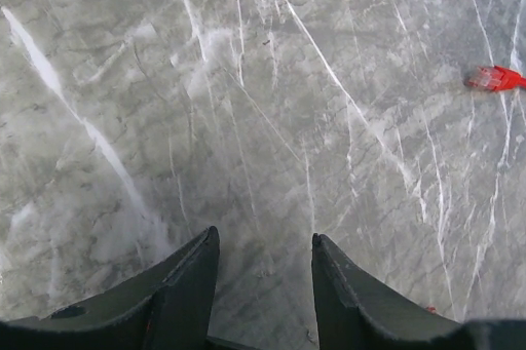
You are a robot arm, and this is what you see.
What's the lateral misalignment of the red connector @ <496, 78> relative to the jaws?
5.3 in right
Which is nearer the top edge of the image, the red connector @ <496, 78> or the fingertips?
the red connector @ <496, 78>
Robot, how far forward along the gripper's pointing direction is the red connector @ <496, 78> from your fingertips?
4.9 in
